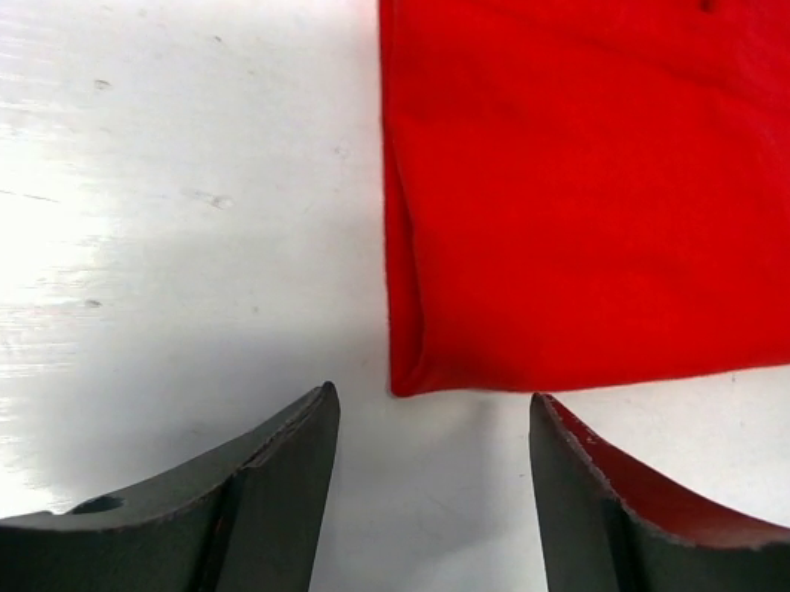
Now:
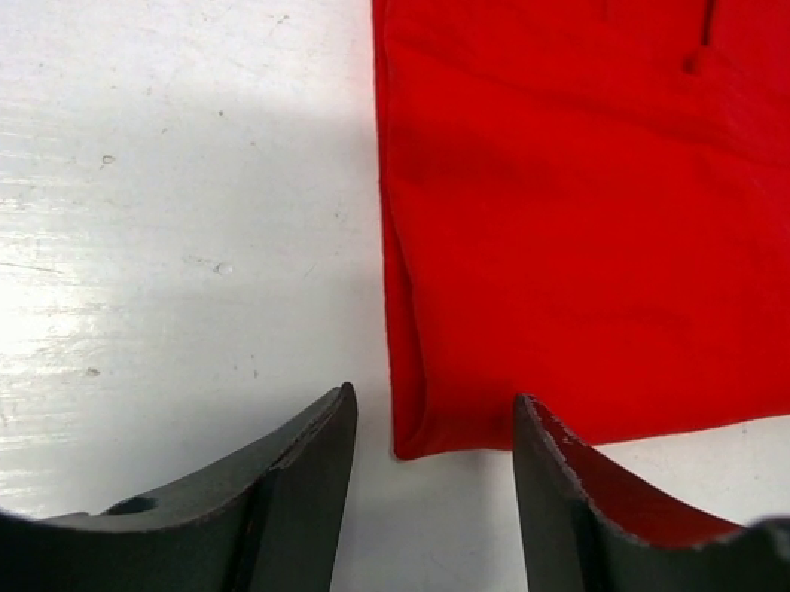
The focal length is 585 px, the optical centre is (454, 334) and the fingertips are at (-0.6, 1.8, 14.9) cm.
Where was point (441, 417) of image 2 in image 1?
[437, 358]
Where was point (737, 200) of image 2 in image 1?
[745, 147]
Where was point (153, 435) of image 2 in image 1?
[153, 366]
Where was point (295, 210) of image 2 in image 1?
[294, 144]
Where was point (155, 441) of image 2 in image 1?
[154, 372]
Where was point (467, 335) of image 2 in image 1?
[466, 277]
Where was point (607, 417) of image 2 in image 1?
[601, 361]
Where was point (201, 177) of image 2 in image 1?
[198, 106]
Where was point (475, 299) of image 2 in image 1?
[475, 242]
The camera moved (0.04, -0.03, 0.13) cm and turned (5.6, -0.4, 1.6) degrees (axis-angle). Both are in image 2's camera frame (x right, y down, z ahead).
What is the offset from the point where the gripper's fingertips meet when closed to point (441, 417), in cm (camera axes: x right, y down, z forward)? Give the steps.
In image 1: (437, 358)
Lens distortion: small
Corrected for the turn = (437, 358) rotated by (-5.6, 0.4, -1.6) degrees = (442, 416)
Disparity in x = 442 − 441 = 1 px, too small to triangulate
Depth by eye ≈ 15.9 cm
Right of the camera = (x − centre x) × depth ÷ focal length = (441 − 454) × 15.9 ÷ 585 = -0.4 cm
Down from the camera = (y − centre y) × depth ÷ focal length = (417 − 334) × 15.9 ÷ 585 = 2.3 cm
Offset = (right, down, depth) − fingertips = (-0.4, 2.3, 15.9) − (-0.6, 1.8, 14.9) = (0.2, 0.5, 1.0) cm
Is that point where the fingertips would close? maybe
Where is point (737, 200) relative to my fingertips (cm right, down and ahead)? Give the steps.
In image 1: (745, 147)
Lens distortion: small
Corrected for the turn = (745, 147) rotated by (-5.6, 0.4, -1.6) degrees = (738, 200)
Disparity in x = 738 − 737 = 1 px, too small to triangulate
Depth by eye ≈ 24.0 cm
Right of the camera = (x − centre x) × depth ÷ focal length = (737 − 454) × 24.0 ÷ 585 = 11.6 cm
Down from the camera = (y − centre y) × depth ÷ focal length = (200 − 334) × 24.0 ÷ 585 = -5.5 cm
Offset = (right, down, depth) − fingertips = (11.6, -5.5, 24.0) − (-0.6, 1.8, 14.9) = (12.2, -7.3, 9.1) cm
Is that point where the fingertips would close? no
